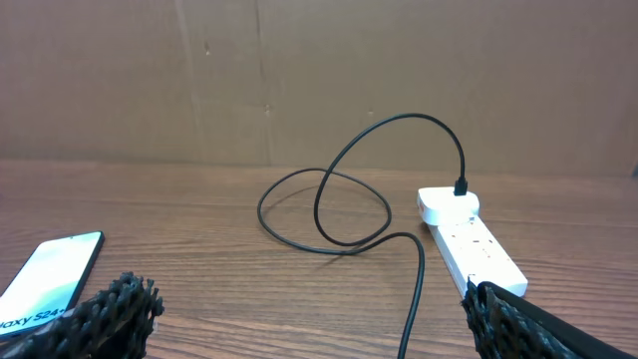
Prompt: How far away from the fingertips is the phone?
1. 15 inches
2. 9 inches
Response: 1. 15 inches

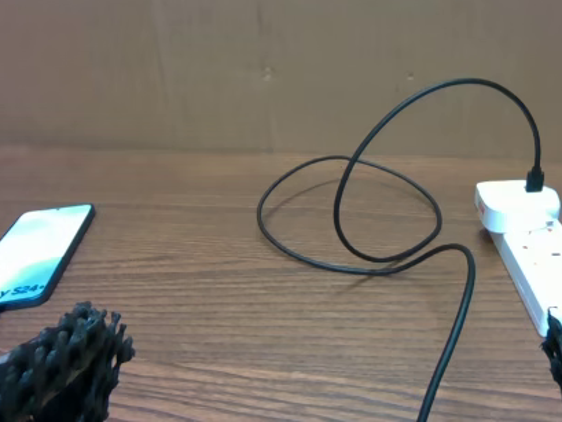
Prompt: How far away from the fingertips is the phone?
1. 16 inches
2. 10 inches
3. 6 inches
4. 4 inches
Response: 1. 16 inches

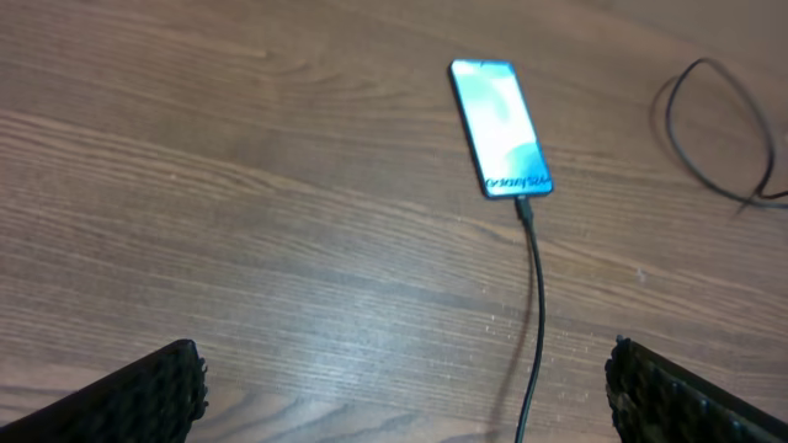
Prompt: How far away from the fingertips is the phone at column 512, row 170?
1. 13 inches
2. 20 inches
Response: 1. 13 inches

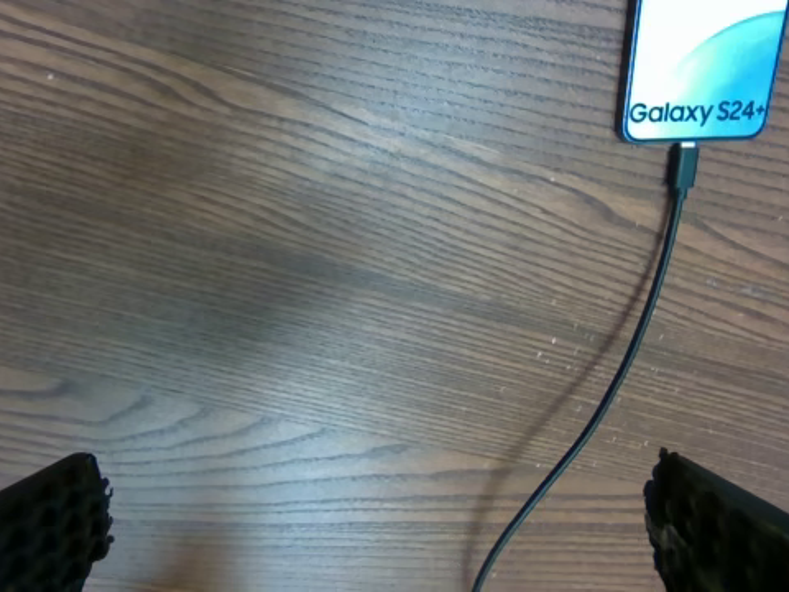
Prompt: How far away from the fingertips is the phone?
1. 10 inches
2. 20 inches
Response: 1. 10 inches

